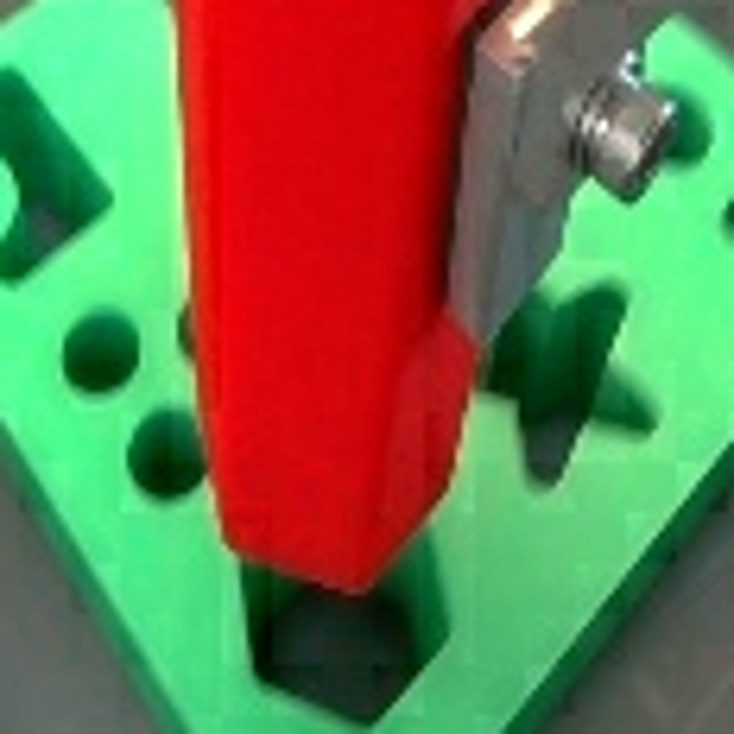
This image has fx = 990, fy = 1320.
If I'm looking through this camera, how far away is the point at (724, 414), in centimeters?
26.3 cm
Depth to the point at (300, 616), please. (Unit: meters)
0.274 m
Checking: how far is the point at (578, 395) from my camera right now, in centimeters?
30.5 cm
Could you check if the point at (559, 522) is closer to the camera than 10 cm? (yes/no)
no
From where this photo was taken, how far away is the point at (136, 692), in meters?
0.271 m
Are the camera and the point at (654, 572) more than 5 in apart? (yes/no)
yes
